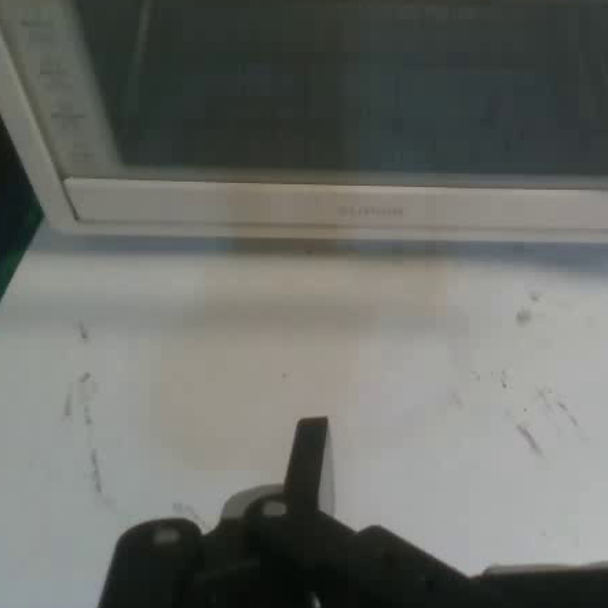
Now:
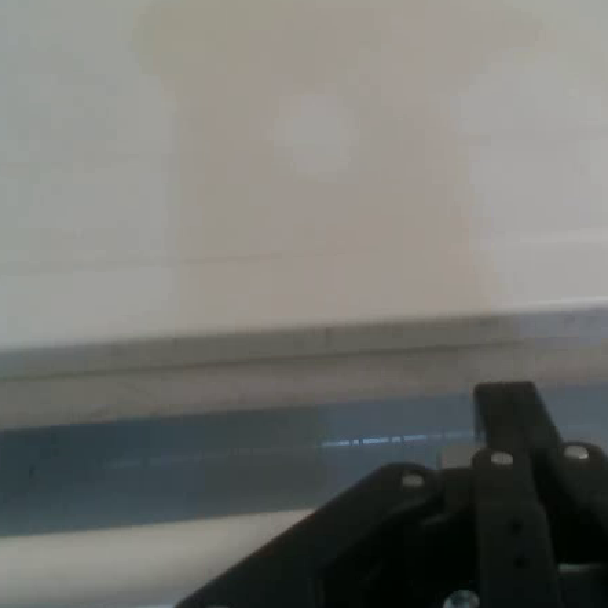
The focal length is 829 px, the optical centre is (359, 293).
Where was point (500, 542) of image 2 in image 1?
on the gripper
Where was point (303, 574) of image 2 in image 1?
on the gripper
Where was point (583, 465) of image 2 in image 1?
on the gripper
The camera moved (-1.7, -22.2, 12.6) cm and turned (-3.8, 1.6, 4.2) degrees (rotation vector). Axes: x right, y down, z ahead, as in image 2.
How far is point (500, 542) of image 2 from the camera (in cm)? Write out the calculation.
Same point in image 1: it moves with the camera, so can't triangulate
Estimated depth ≈ 10.8 cm
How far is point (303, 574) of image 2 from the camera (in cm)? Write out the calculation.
Same point in image 1: it moves with the camera, so can't triangulate
Estimated depth ≈ 10.8 cm
